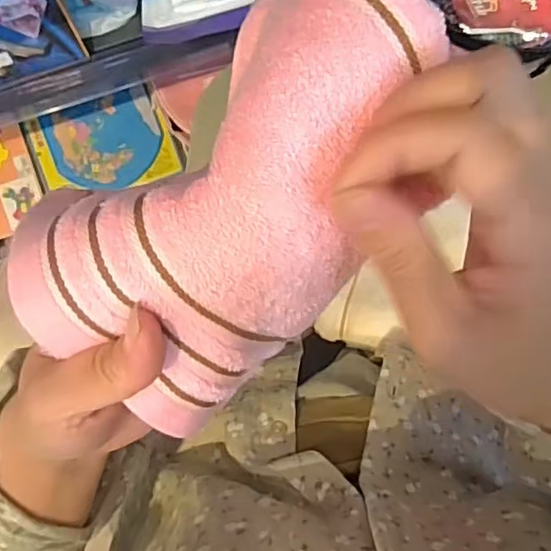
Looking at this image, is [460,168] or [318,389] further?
[318,389]

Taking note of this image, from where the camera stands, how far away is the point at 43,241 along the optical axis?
0.662 ft

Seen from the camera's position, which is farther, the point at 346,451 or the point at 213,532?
the point at 346,451

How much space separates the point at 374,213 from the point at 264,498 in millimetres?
239

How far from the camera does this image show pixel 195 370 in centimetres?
21.5

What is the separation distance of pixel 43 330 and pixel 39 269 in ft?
0.068

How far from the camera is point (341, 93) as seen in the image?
0.171m

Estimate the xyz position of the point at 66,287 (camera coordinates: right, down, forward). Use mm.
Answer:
(-67, 4, 193)

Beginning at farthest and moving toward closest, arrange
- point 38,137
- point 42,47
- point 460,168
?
point 38,137
point 42,47
point 460,168

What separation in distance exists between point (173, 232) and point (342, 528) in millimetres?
213

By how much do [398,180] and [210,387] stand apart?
0.109m

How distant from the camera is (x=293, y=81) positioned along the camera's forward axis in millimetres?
171

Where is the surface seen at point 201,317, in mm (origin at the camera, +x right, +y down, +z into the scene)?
(-25, 14, 197)

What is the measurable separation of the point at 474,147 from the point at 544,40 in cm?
88.8

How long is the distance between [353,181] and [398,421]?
0.947 feet

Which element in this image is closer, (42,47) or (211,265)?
(211,265)

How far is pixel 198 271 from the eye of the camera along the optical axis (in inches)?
7.09

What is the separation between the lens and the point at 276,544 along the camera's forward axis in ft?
1.003

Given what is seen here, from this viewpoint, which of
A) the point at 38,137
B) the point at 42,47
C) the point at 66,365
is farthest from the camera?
the point at 38,137

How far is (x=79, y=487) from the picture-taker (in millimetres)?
289

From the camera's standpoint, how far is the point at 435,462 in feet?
1.288

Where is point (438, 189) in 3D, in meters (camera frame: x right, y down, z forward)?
(0.044, -0.023, 0.158)

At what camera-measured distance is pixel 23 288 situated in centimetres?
19.8
